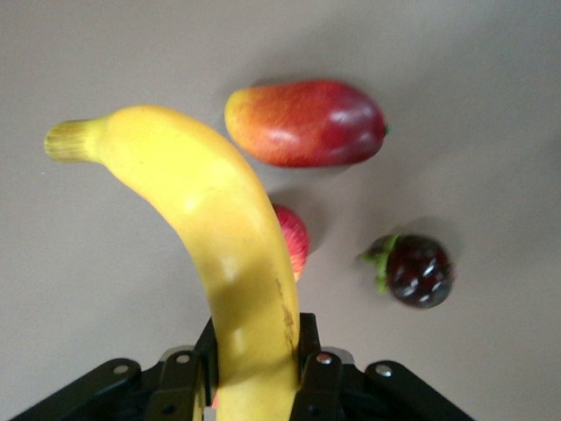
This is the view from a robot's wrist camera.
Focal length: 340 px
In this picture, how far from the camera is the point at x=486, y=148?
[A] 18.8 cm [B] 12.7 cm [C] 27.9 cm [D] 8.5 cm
C
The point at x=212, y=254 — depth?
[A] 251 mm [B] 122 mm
B
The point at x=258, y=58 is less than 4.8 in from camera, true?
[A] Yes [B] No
B
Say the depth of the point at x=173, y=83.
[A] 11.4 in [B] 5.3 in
A
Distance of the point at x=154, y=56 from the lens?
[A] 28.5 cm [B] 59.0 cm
A
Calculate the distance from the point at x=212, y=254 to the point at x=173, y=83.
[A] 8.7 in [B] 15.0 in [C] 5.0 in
A
